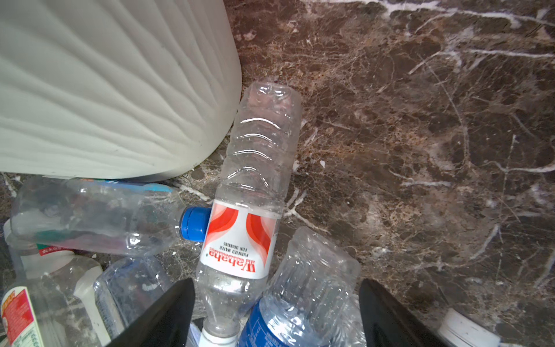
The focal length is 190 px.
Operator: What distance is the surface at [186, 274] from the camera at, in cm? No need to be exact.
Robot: Approximately 22cm.
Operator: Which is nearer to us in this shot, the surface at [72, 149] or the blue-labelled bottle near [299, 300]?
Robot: That would be the surface at [72, 149].
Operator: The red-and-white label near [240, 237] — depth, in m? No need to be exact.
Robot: The depth is 0.16m.
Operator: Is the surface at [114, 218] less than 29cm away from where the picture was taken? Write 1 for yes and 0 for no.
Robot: 1
